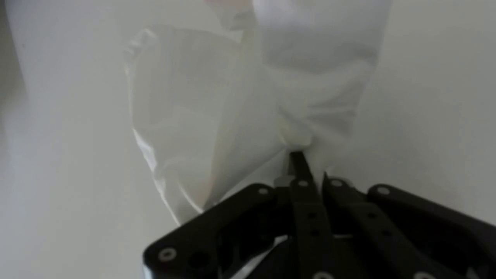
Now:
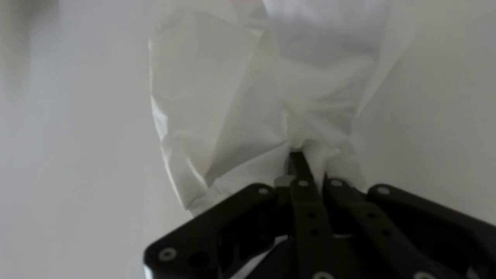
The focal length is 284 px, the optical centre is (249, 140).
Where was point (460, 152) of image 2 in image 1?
[409, 154]
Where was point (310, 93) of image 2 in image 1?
[264, 127]
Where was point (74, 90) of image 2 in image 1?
[54, 163]
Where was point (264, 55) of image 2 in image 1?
[216, 100]
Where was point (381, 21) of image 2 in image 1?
[311, 50]
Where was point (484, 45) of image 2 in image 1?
[405, 54]
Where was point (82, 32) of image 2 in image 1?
[51, 108]
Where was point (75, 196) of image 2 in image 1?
[74, 266]
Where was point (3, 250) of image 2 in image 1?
out of view
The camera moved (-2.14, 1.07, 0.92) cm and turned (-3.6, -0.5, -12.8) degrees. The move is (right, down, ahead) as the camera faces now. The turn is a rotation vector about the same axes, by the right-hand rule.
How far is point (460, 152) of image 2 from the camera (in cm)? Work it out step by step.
Same point in image 1: (409, 154)
Lens distortion: small
Corrected for the turn = (409, 154) rotated by (3.6, 0.5, 12.8) degrees = (406, 172)
Disparity in x = 406 - 460 = -54 px
Pixels from centre = 406 - 249 = 157 px
Depth = (focal length · move right - pixels from centre · move ahead) / disparity = (284 · (-2.14) - 157 · 0.92) / (-54) = (-607.76 - 144.44) / (-54) = -752.2 / (-54) = 13.9 cm
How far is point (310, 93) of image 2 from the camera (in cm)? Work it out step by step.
Same point in image 1: (264, 127)
Lens distortion: small
Corrected for the turn = (264, 127) rotated by (3.6, 0.5, 12.8) degrees = (271, 113)
Disparity in x = 271 - 310 = -39 px
Pixels from centre = 271 - 249 = 22 px
Depth = (focal length · move right - pixels from centre · move ahead) / disparity = (284 · (-2.14) - 22 · 0.92) / (-39) = (-607.76 - 20.24) / (-39) = -628 / (-39) = 16.1 cm
